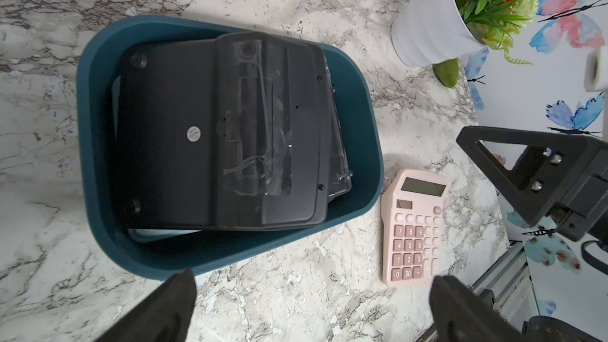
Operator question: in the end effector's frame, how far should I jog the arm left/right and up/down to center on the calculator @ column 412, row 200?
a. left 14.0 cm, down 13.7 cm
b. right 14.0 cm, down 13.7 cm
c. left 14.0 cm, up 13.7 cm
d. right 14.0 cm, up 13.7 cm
b

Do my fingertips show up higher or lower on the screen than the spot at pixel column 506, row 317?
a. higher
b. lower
a

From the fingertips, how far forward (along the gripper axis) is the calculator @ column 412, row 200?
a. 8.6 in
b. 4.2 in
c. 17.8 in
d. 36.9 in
a

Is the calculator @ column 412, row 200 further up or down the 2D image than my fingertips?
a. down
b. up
b

